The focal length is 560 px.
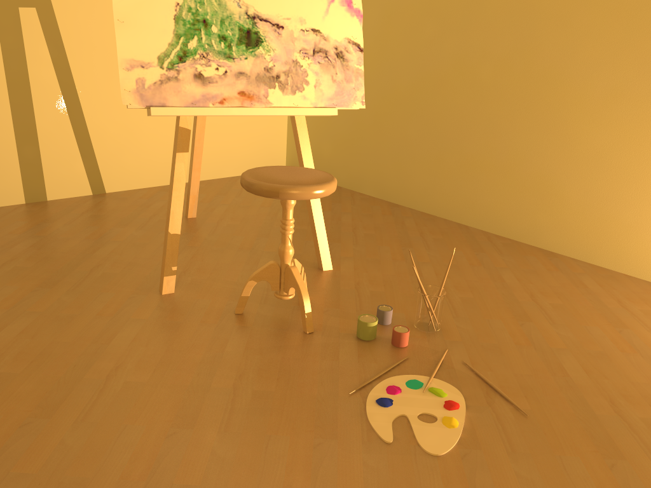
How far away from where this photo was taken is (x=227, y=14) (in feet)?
7.25

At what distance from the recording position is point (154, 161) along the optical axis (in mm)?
3840

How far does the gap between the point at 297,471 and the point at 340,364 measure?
20.5 inches

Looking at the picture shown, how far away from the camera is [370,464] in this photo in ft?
4.72

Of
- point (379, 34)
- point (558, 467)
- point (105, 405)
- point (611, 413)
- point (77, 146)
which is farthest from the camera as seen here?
point (379, 34)

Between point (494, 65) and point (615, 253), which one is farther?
point (494, 65)

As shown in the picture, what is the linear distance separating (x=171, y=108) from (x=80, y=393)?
3.53 feet

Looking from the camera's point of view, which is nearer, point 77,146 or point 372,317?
point 372,317

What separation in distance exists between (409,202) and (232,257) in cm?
149

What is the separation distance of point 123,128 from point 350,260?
185 centimetres

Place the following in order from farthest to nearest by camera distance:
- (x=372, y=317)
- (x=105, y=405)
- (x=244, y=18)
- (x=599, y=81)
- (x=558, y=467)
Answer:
1. (x=599, y=81)
2. (x=244, y=18)
3. (x=372, y=317)
4. (x=105, y=405)
5. (x=558, y=467)

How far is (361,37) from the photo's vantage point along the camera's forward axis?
2.50m

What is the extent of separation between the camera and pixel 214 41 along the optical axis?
220 cm

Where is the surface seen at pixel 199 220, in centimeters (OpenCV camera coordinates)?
(-72, -14, 325)

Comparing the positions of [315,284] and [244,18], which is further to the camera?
[315,284]

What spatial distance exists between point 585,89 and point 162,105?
2.05m

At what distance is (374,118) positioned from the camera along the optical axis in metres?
3.86

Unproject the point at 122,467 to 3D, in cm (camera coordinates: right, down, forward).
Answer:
(-50, 55, 138)

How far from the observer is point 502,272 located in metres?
2.77

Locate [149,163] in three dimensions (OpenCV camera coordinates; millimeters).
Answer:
(-1190, -544, 3817)

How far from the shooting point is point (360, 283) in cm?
253

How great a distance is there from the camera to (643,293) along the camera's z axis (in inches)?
103

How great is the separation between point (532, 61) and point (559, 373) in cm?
180
